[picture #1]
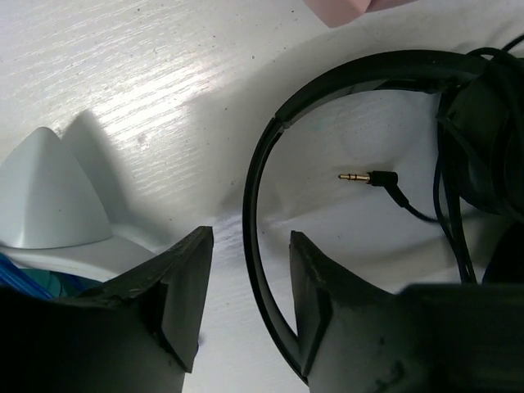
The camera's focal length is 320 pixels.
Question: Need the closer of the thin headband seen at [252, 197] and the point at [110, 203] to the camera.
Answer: thin headband seen at [252, 197]

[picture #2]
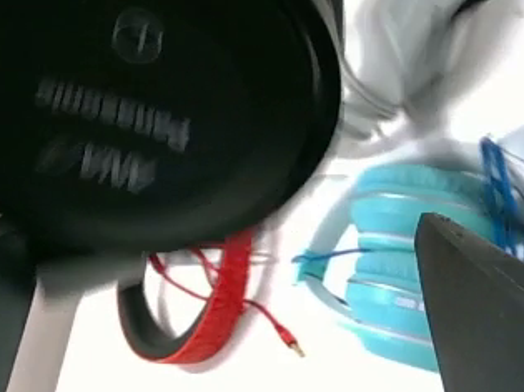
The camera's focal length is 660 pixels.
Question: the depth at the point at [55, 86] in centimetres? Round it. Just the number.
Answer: 10

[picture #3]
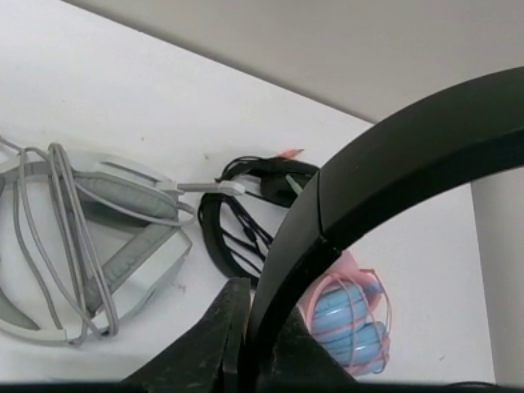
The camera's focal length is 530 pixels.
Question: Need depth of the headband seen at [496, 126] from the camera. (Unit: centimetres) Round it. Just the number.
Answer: 7

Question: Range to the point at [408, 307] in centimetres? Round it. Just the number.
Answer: 75

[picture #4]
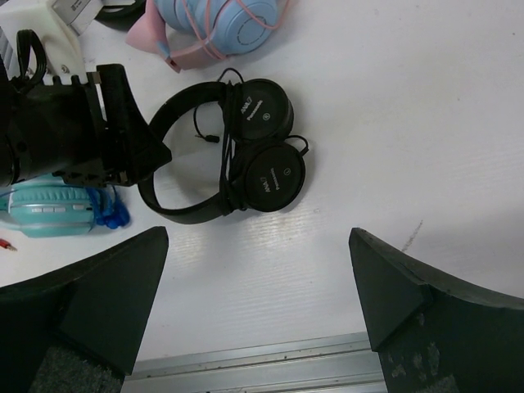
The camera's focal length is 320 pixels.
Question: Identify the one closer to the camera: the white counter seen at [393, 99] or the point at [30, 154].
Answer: point at [30, 154]

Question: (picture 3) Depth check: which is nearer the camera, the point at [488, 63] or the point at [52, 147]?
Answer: point at [52, 147]

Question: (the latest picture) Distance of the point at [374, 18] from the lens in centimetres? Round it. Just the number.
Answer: 32

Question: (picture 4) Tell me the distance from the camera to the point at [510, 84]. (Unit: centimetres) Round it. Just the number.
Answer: 28

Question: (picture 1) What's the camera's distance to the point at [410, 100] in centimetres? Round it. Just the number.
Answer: 14

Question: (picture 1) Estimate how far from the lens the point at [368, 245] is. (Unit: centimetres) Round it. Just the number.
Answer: 17

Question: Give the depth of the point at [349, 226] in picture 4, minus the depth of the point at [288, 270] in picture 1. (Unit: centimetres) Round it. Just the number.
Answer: 13

